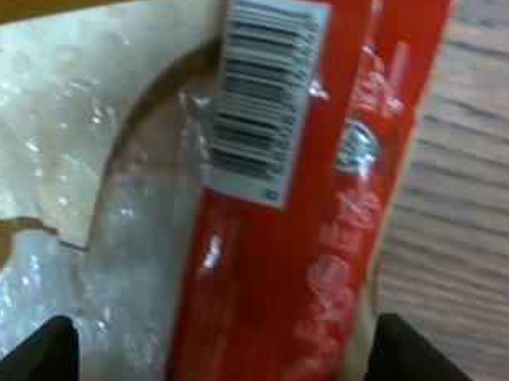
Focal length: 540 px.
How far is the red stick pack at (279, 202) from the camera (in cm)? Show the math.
Actual size ~ 2.9 cm
Endpoints: (206, 189), (380, 221)
Size in pixels = sqrt((380 - 206)**2 + (221 - 189)**2) = 177 px
Depth = focal length * actual size / size in pixels = 540 * 2.9 / 177 = 8.8 cm
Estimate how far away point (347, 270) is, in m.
0.09
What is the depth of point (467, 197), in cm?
12.7
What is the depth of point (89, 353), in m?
0.11
